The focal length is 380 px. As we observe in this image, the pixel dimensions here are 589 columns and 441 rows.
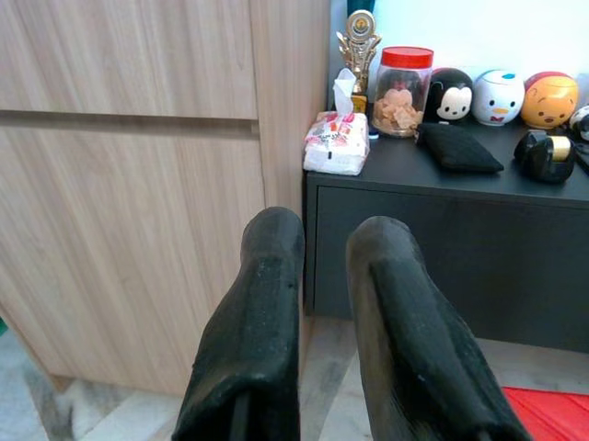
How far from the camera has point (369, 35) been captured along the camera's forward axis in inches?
29.33

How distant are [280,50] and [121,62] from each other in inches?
6.43

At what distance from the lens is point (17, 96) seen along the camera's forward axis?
424 mm

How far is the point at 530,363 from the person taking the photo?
938 millimetres

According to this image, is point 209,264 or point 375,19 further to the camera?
point 375,19

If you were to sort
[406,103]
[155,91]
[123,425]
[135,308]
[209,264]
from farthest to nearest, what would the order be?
[123,425]
[406,103]
[135,308]
[209,264]
[155,91]

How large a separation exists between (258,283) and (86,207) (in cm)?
51.7

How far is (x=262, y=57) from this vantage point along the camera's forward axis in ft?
1.151

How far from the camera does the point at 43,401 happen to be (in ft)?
2.791

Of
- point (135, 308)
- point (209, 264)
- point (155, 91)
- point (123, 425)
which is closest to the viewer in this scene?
point (155, 91)

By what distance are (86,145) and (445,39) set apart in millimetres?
746

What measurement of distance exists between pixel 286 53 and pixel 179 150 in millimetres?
167

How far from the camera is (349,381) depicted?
0.891 metres

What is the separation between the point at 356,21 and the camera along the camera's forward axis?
73.7 centimetres

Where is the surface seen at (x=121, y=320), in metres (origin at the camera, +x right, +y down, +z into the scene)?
(-0.303, 0.183, 0.648)

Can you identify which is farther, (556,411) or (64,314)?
(64,314)

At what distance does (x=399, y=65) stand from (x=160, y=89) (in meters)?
0.469

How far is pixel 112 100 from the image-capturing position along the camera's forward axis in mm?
405

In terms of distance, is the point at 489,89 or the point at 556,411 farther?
the point at 489,89

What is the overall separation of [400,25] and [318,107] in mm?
293

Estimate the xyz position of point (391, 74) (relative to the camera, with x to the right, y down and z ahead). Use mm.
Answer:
(182, -265, 702)

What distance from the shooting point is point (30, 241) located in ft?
1.872

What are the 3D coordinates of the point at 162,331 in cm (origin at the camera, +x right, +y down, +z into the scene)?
(-22.9, 20.1, 64.3)
